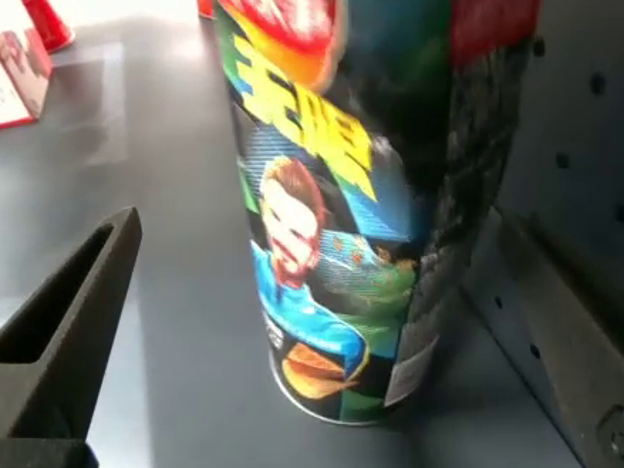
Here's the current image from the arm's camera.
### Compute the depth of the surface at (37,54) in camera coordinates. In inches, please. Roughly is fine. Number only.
16

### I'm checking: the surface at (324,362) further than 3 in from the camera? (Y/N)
Y

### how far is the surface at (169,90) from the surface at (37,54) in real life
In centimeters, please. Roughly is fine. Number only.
13

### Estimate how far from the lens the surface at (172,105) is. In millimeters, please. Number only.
392

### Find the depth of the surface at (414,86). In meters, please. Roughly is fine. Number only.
0.08

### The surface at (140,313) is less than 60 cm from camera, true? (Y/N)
Y

